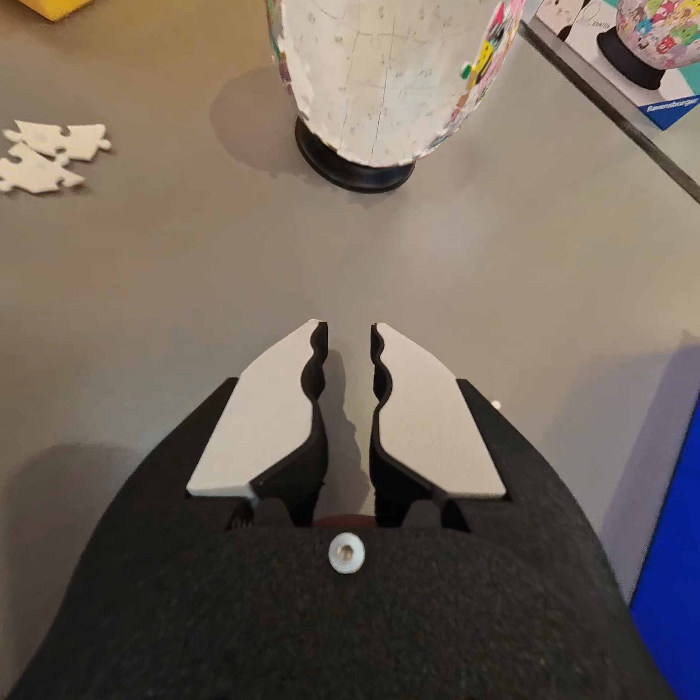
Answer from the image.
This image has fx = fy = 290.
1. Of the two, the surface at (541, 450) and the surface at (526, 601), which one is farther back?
The surface at (541, 450)
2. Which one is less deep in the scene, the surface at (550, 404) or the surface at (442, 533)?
The surface at (442, 533)
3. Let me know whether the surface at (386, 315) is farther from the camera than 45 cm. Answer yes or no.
No
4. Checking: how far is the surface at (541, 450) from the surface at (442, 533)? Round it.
Approximately 17 cm
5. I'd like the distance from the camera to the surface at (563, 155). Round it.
Approximately 27 cm
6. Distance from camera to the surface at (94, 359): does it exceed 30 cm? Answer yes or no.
No
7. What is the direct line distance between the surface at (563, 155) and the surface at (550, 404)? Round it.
Approximately 24 cm
